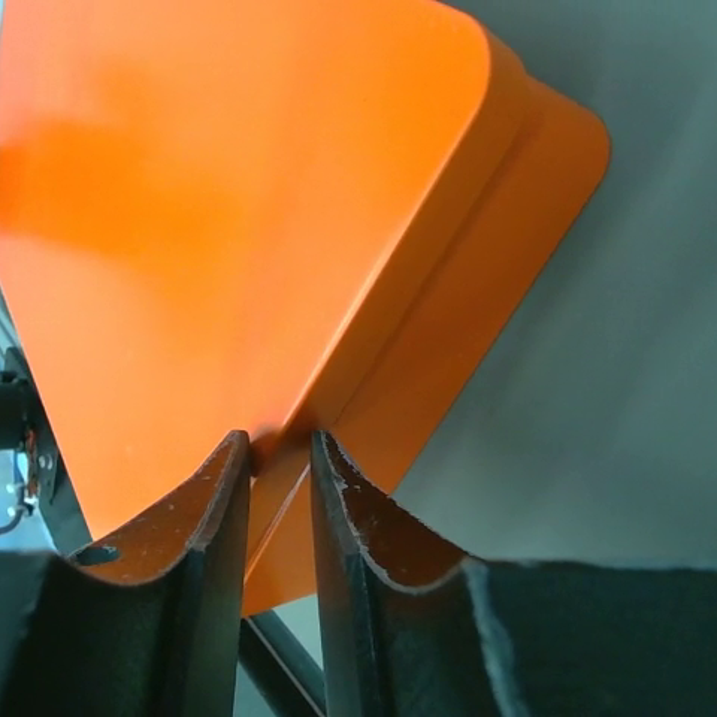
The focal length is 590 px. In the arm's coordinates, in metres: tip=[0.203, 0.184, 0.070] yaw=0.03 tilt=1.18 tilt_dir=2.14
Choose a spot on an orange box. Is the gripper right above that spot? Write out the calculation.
Orange box: pixel (271, 220)
Where the gripper would land: (291, 442)
Error right in the image ≈ -0.006 m
Error up in the image ≈ 0.059 m
Image right, in the arm's axes = (cos(yaw), sin(yaw)) = (cos(0.03), sin(0.03)) = (1.000, 0.030)
Image up, in the arm's axes = (-sin(yaw), cos(yaw)) = (-0.030, 1.000)
Move = error right × image right + error up × image up = -0.006 × (1.000, 0.030) + 0.059 × (-0.030, 1.000) = (-0.008, 0.059) m
Goal = tip + move = (0.203, 0.184) + (-0.008, 0.059) = (0.195, 0.243) m
Distance to move = √((-0.008)² + 0.059²) = 0.060 m
Lined up (within 0.02 m)? 0.060 ≥ 0.02, so no
